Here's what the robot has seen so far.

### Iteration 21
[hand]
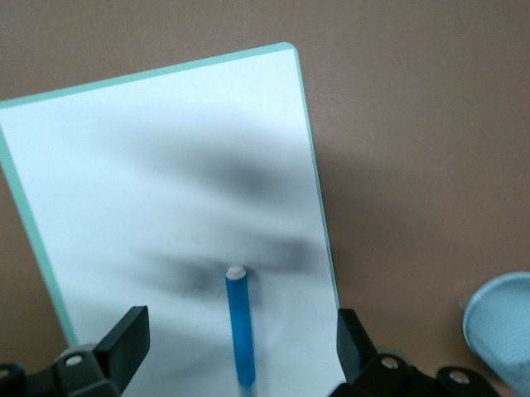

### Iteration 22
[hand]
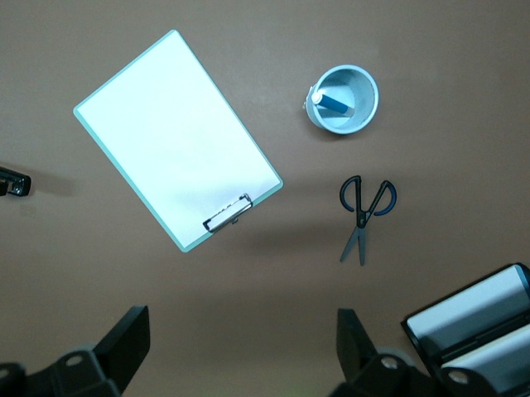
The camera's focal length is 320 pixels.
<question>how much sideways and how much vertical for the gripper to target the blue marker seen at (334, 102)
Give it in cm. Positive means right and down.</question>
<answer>+11.0, -16.3</answer>
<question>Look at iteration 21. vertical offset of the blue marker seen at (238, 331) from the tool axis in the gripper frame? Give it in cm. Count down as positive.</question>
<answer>+5.0</answer>
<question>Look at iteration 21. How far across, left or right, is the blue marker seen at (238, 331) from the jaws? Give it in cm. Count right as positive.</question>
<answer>-1.0</answer>
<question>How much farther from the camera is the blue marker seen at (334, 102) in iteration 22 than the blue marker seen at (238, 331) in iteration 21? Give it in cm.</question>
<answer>21.0</answer>
